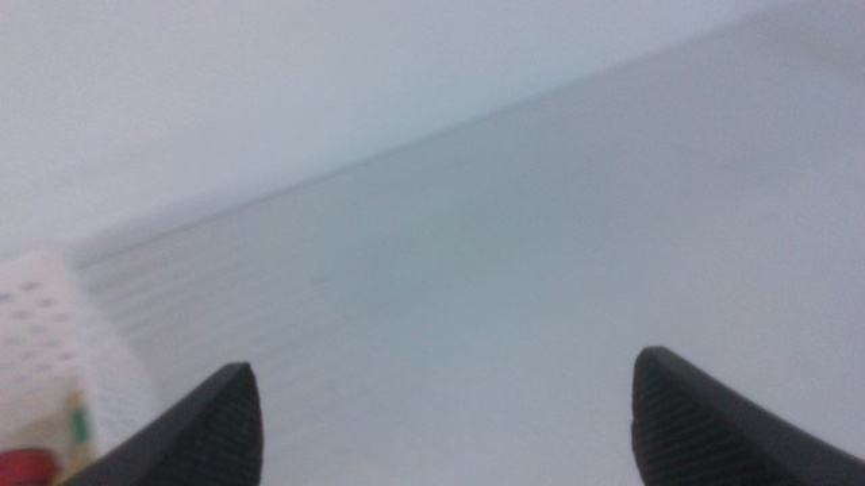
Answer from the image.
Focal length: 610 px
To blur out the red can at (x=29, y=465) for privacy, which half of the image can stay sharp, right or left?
Right
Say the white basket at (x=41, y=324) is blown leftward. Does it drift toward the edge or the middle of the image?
The edge
